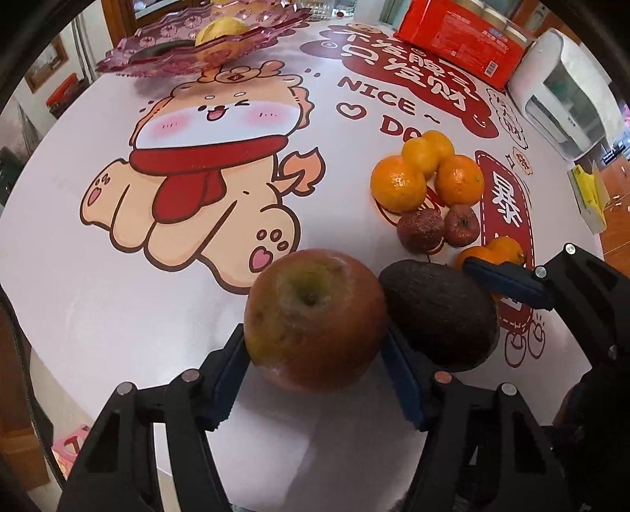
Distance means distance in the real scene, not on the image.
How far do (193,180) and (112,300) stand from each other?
106mm

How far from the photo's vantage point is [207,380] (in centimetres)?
7.4

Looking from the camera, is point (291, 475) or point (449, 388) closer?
point (449, 388)

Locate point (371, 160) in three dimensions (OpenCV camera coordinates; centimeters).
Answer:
(4.8, -8.8, 18.2)

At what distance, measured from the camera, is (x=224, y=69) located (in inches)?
8.05

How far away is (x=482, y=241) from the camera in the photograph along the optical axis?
0.177 metres

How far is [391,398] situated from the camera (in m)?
0.132

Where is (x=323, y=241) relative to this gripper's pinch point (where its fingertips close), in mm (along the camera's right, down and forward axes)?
(7, -51, 25)

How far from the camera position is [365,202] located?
6.63 inches

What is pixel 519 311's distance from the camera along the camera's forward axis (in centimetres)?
16.3

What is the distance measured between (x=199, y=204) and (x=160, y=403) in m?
0.130

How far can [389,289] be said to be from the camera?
0.121 meters

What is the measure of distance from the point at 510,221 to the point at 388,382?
8.31 inches

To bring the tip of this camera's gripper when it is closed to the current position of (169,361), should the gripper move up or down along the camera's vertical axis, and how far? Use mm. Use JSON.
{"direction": "down", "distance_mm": 23}

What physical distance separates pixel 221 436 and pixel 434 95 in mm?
427

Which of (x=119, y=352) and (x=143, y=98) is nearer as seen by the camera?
(x=119, y=352)

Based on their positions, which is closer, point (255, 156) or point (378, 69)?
point (255, 156)

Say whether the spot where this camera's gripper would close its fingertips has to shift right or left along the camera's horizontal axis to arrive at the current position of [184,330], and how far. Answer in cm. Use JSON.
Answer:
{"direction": "left", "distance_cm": 7.8}

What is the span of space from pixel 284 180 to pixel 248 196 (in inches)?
1.12

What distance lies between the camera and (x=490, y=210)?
0.190 meters

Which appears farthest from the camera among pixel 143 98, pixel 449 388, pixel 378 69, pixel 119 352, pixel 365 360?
pixel 378 69

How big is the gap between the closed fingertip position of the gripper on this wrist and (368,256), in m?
0.061

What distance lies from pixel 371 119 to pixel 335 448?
10.66 inches

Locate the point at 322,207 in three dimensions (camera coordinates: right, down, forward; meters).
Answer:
(0.006, -0.041, 0.162)

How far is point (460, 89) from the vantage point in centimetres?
27.1

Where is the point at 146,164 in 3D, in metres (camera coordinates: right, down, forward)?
(-0.142, -0.087, 0.156)

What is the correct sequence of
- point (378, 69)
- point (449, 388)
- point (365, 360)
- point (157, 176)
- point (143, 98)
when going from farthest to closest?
point (378, 69) > point (143, 98) > point (157, 176) > point (365, 360) > point (449, 388)
